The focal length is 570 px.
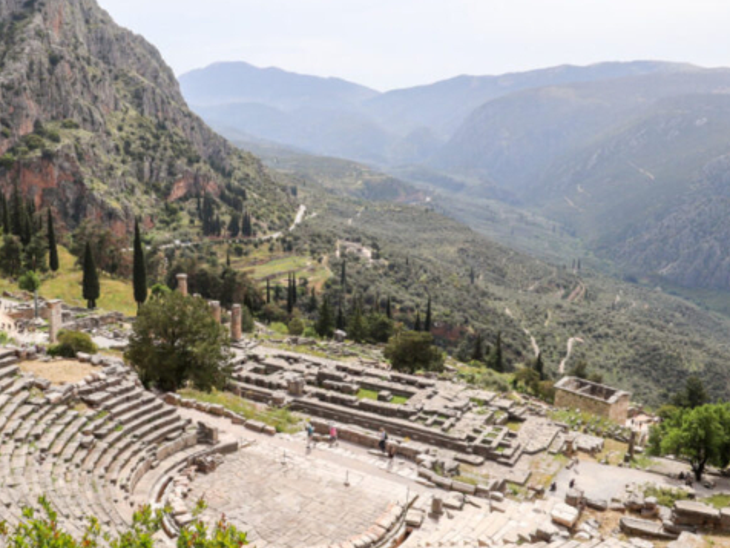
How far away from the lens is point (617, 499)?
23.6 m

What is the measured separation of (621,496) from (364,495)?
1032 centimetres

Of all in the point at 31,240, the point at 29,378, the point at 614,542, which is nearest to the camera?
the point at 614,542

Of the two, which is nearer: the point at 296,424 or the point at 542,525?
the point at 542,525

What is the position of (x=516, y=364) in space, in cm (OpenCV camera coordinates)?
(1837, 1163, 7691)

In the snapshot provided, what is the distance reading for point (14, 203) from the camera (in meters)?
68.3

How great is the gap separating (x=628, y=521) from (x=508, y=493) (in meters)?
6.10

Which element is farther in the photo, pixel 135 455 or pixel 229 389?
pixel 229 389

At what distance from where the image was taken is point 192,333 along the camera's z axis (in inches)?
1120

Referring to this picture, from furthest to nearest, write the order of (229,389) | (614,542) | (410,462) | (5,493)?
(229,389) > (410,462) > (614,542) > (5,493)

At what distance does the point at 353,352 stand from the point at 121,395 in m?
30.1

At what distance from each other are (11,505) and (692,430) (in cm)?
2735

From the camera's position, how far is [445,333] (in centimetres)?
8315

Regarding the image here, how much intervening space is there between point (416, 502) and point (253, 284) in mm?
56205

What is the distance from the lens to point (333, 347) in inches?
2084

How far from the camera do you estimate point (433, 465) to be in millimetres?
26541

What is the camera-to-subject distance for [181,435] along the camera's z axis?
23810 millimetres

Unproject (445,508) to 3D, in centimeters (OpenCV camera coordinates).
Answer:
(288, 896, 2238)

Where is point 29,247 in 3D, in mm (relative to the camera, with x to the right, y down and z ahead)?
(-37456, -2947, 58273)

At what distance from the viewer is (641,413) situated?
1917 inches

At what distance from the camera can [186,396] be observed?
29521 mm

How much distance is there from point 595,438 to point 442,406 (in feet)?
27.6
